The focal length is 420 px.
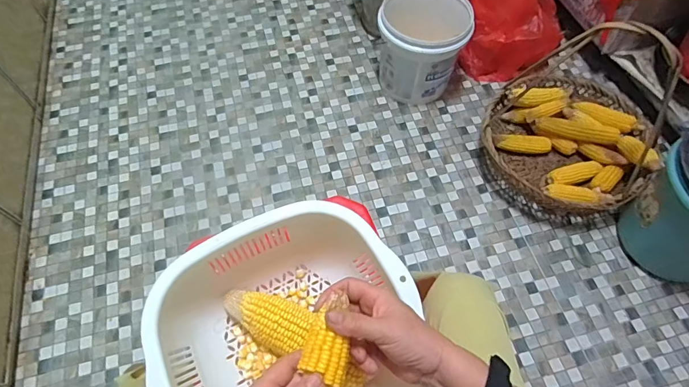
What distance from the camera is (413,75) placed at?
48.28 inches

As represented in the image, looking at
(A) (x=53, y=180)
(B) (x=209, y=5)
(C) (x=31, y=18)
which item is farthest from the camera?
(B) (x=209, y=5)

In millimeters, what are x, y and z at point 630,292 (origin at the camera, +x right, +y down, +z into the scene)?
(715, 248, 1050)

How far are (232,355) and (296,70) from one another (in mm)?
1058

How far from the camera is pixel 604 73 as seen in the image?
136.7 centimetres

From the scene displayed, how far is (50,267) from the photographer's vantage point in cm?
104.9

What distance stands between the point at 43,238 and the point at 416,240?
0.971 meters

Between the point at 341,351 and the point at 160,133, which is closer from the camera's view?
the point at 341,351

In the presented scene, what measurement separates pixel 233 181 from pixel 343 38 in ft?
2.124

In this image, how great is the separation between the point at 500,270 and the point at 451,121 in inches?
18.98

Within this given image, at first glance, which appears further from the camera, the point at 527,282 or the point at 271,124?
the point at 271,124

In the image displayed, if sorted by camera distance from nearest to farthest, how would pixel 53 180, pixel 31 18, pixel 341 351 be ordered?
pixel 341 351 < pixel 53 180 < pixel 31 18

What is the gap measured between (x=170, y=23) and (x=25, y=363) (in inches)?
43.19

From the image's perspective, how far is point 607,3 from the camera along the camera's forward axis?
1.214 meters

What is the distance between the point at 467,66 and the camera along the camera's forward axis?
1355mm

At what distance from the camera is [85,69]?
1.342m

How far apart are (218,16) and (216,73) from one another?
10.20 inches

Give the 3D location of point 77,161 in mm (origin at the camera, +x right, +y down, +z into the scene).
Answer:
(-761, -92, 1197)

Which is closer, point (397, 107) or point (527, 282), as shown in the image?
point (527, 282)

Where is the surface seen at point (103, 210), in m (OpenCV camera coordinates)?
(-0.650, 0.045, 1.129)

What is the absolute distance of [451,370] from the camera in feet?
1.258

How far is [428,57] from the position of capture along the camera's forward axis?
115.7cm

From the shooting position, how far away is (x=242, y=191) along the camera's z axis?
1167 mm
